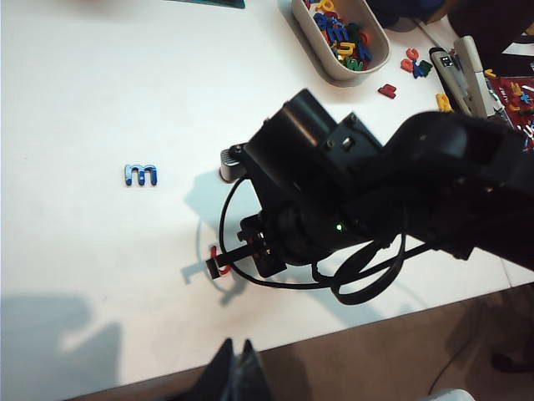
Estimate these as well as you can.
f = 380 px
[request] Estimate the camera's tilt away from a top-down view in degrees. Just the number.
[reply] 29
